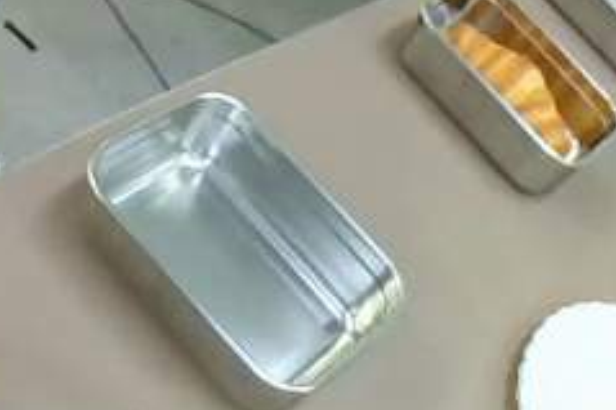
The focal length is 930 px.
* **true width of the container at (222, 233):** 19.0 cm
* **the container at (222, 233) distance from viewpoint:** 60.0 cm
